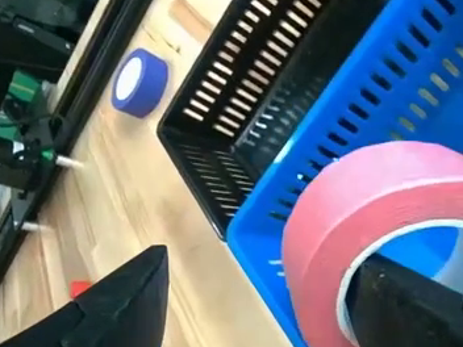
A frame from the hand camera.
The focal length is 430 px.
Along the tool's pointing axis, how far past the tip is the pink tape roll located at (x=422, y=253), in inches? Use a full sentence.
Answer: Projected onto the approach axis, the distance from the fingertips to the pink tape roll located at (x=422, y=253) comes to 2.4 in.
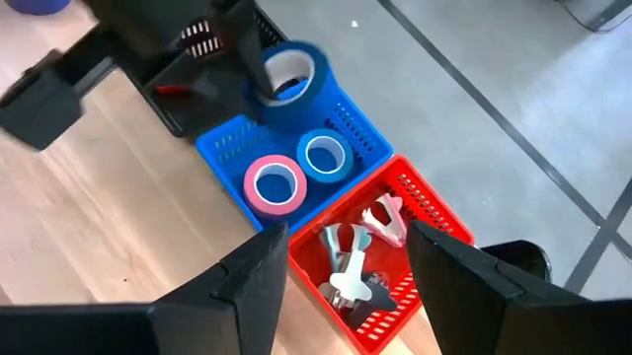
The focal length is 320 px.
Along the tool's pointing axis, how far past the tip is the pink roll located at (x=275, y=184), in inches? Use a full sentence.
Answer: Projected onto the approach axis, the distance from the fingertips to the pink roll located at (x=275, y=184) comes to 8.2 in.
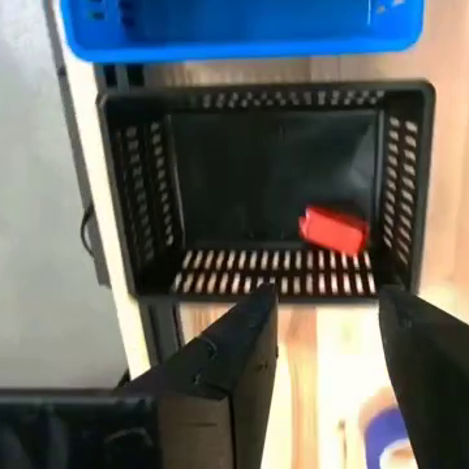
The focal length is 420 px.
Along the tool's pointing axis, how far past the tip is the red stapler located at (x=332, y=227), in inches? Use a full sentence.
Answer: Projected onto the approach axis, the distance from the fingertips to the red stapler located at (x=332, y=227) comes to 5.2 in.
